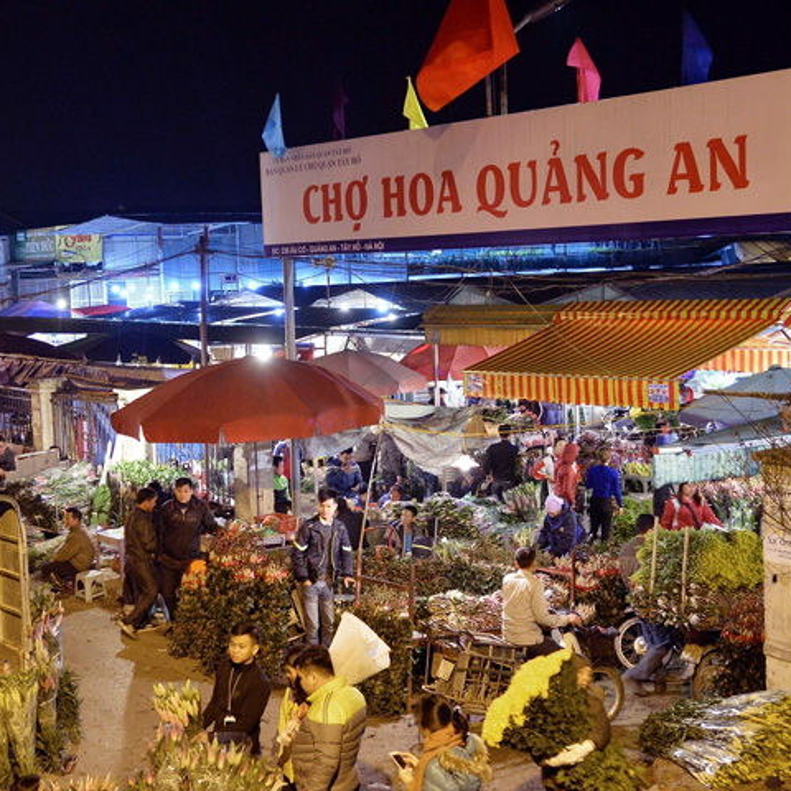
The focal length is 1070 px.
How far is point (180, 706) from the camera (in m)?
6.188
